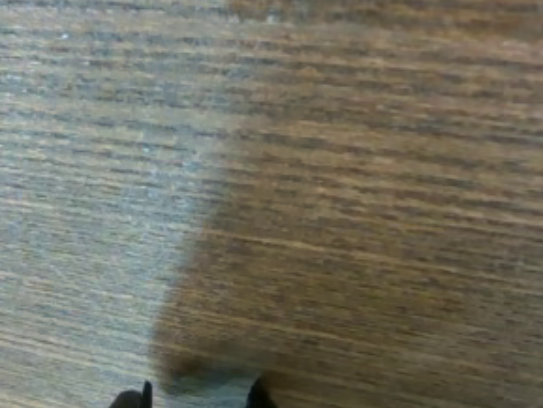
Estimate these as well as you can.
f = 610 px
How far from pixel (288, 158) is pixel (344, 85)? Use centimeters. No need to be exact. 1 centimeter
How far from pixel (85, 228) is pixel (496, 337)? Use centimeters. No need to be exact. 5 centimeters
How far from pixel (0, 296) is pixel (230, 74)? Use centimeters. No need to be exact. 6 centimeters
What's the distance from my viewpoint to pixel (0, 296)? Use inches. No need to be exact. 4 inches
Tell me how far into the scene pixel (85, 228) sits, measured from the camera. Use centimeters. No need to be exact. 8 centimeters
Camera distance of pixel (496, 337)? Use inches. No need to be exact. 3 inches
